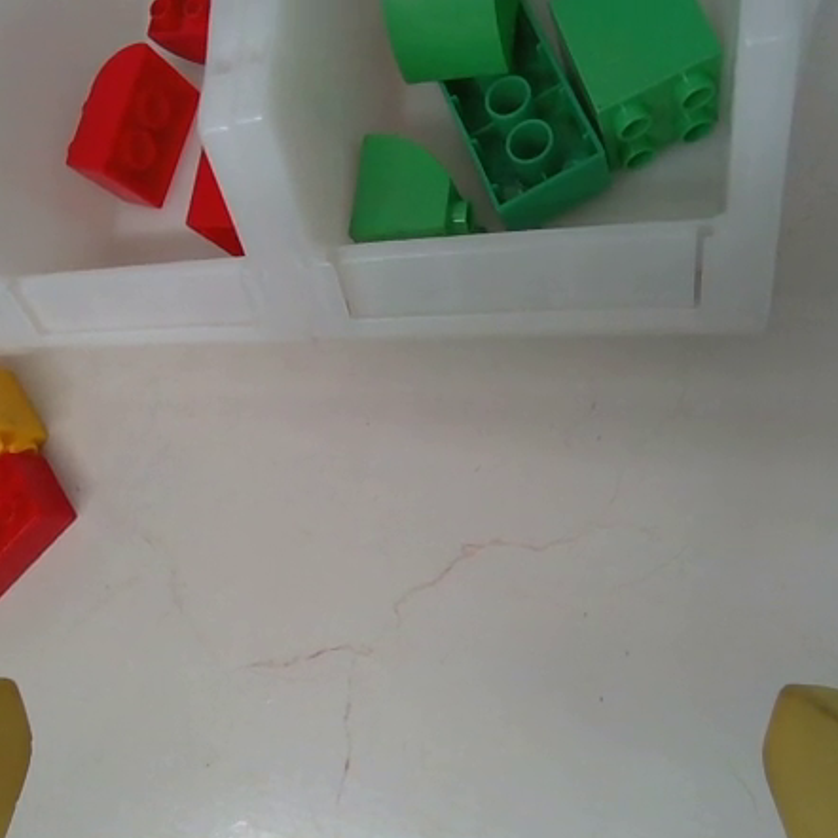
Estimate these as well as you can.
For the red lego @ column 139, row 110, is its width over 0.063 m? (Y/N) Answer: N
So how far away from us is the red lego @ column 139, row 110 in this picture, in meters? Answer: approximately 0.261 m
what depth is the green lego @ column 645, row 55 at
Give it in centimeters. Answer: approximately 18.6 cm
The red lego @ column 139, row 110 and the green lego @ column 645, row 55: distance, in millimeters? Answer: approximately 171 mm
